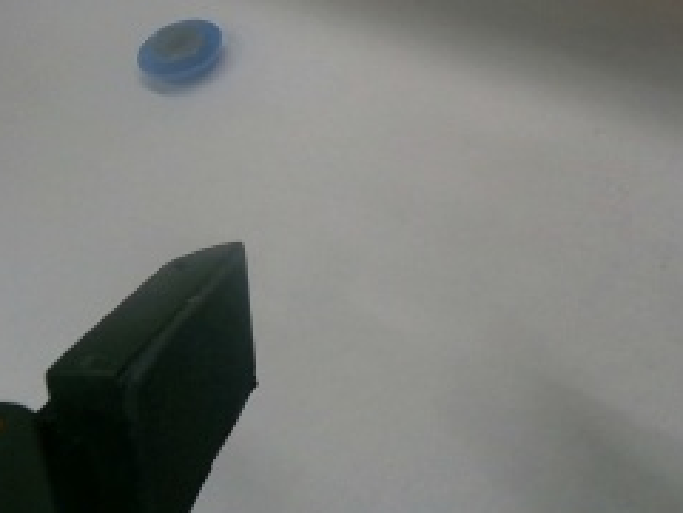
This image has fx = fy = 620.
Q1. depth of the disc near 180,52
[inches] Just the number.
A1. 8.7

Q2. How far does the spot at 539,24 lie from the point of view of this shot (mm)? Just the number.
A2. 200

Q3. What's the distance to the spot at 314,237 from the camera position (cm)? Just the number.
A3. 17.3

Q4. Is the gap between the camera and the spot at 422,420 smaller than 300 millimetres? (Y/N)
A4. Y

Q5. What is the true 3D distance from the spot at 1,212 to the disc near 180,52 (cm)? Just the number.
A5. 7.6

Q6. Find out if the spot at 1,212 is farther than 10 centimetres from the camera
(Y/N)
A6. Y

